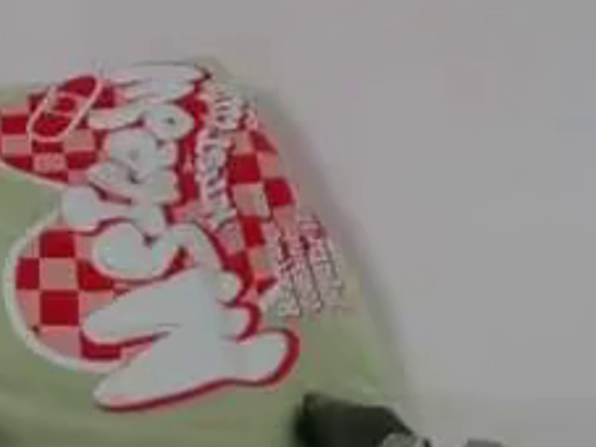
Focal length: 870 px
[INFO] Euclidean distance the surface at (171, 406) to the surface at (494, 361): 9.4 cm.
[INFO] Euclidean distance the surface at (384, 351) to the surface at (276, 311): 3.4 cm.
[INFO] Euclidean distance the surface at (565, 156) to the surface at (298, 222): 11.0 cm.
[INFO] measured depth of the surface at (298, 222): 28.2 cm.
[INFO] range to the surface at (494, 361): 26.1 cm.
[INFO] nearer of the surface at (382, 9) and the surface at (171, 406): The surface at (171, 406).
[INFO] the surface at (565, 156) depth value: 33.5 cm.
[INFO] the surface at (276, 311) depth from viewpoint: 25.4 cm.
